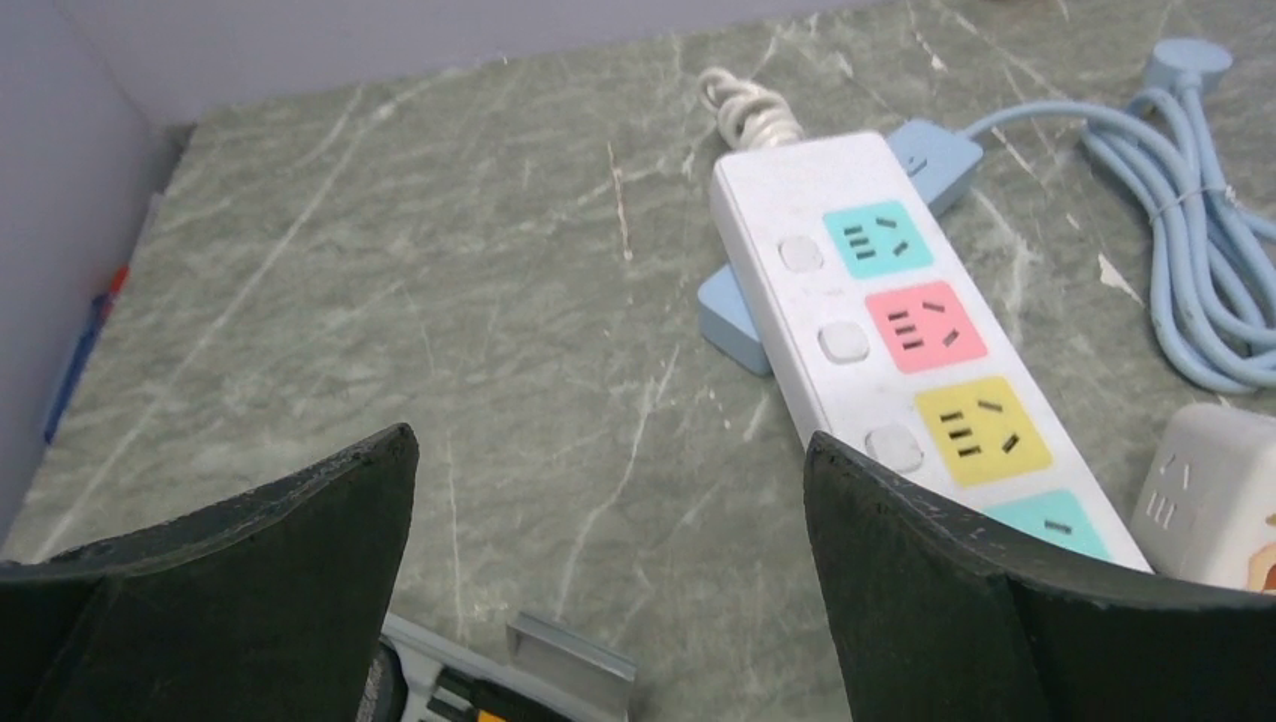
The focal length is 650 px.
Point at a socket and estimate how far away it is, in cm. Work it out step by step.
Position in the image: (927, 330)
Edges: (882, 336), (968, 317)
Span in the image = √((968 - 882)² + (336 - 317)²) = 88 px
Physical span ≈ 3.3 cm
Distance from the camera = focal length × physical span / span in the image = 650 × 3.3 / 88 = 24.4 cm
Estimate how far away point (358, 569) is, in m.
0.117
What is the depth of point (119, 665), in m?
0.063
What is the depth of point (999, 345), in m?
0.227
